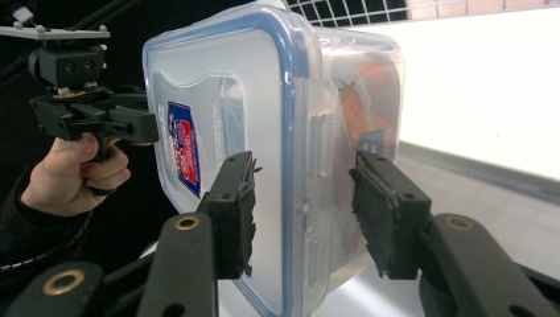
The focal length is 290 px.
Locate the container with one point. (x=225, y=99)
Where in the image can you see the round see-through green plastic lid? I can't tell, because I don't see any round see-through green plastic lid.
